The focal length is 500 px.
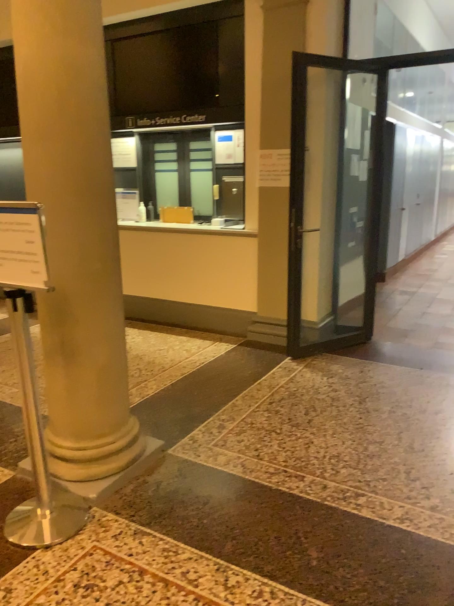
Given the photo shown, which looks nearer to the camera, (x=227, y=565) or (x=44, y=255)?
(x=227, y=565)

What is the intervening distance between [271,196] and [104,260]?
231 centimetres

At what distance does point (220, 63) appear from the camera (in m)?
4.55

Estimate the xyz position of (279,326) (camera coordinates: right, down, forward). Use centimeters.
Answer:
(47, 27, 447)

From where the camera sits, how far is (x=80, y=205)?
2176mm

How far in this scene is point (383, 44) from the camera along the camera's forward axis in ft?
13.5

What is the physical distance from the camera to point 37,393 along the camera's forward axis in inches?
80.1

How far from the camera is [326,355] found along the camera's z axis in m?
4.18

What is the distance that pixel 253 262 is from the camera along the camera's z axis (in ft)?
15.0

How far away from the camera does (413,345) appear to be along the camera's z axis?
4.35 metres

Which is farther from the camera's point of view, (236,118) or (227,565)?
(236,118)

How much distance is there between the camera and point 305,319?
173 inches

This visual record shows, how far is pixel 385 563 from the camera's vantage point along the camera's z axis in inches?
75.7

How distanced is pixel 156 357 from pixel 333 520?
7.52ft

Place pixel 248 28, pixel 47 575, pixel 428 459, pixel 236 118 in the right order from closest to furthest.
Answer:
1. pixel 47 575
2. pixel 428 459
3. pixel 248 28
4. pixel 236 118

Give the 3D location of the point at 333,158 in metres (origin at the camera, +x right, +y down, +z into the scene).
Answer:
(0.89, -1.14, 4.16)

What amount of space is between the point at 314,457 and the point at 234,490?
51cm

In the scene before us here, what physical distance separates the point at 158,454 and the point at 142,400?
71cm

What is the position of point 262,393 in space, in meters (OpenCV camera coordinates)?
(0.25, 0.67, 3.46)

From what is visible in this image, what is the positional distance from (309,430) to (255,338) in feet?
5.52

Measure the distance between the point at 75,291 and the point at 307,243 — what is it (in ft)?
8.08

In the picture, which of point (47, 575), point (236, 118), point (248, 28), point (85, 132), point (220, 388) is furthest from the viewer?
point (236, 118)

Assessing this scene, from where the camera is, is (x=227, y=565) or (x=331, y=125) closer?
(x=227, y=565)
